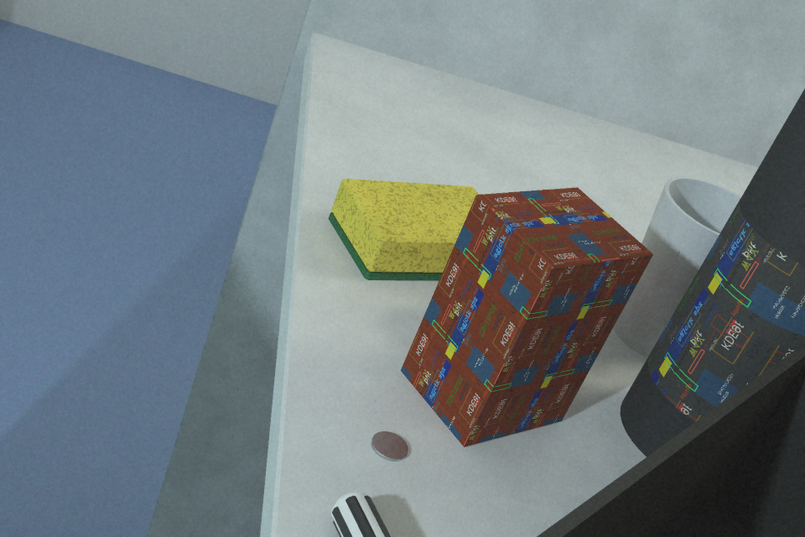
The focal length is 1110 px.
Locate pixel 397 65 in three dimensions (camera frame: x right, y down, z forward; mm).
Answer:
(-4, -188, 1027)

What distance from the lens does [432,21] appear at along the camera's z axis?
3.353ft

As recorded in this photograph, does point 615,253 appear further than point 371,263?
No

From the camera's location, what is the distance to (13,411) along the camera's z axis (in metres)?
1.792

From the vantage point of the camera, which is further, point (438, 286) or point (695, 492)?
point (438, 286)

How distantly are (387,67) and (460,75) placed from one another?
0.259ft

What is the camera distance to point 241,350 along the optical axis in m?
1.227

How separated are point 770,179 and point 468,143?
385mm

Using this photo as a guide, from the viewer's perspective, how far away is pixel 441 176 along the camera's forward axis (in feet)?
2.858

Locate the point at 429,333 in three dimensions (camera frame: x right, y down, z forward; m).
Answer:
(0.015, 0.037, 0.625)

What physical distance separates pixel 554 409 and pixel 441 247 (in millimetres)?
139

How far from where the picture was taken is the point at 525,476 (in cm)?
61.0

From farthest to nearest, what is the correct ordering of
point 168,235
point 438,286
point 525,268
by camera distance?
point 168,235
point 438,286
point 525,268

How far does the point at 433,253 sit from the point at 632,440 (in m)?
0.173

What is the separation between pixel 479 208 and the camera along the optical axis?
583mm

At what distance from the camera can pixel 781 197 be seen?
0.575 m

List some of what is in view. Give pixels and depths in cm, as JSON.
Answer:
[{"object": "sponge", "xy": [400, 226], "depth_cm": 71.7}]

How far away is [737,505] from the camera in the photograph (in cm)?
63.2
